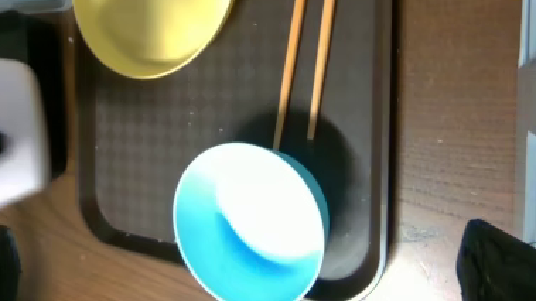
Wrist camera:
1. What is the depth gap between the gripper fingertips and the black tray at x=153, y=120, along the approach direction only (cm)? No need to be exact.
Something like 30 cm.
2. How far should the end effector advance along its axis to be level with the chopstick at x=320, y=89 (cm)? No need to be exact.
Approximately 23 cm.
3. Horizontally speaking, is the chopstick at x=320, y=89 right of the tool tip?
Yes.
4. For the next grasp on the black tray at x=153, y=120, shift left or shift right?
Should be left.
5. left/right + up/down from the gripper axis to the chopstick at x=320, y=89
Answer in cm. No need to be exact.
To line the gripper up with the chopstick at x=320, y=89 in its own frame, it should move 6 cm to the right and 6 cm down.
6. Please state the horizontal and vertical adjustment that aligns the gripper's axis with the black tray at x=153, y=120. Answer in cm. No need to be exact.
Go 7 cm to the left and 12 cm down.
